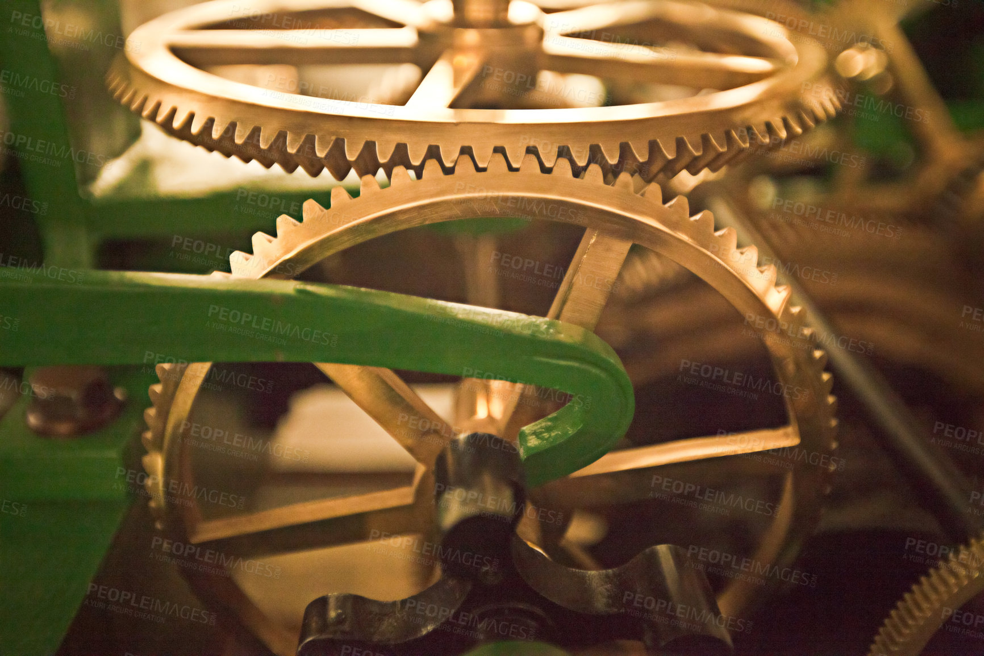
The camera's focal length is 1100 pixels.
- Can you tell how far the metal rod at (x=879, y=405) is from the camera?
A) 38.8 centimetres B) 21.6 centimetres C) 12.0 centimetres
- A
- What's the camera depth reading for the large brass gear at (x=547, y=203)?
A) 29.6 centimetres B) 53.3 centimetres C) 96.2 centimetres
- A
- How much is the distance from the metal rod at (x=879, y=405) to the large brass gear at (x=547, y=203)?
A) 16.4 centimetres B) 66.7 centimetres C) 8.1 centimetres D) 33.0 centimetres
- A
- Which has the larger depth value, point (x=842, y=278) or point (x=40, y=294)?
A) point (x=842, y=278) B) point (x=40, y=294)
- A
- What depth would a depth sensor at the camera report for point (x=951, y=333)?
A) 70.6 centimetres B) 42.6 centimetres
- B
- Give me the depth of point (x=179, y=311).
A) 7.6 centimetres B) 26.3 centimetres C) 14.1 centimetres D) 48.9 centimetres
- B
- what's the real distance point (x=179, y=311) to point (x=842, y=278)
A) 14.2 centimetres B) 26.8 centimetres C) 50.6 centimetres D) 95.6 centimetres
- B
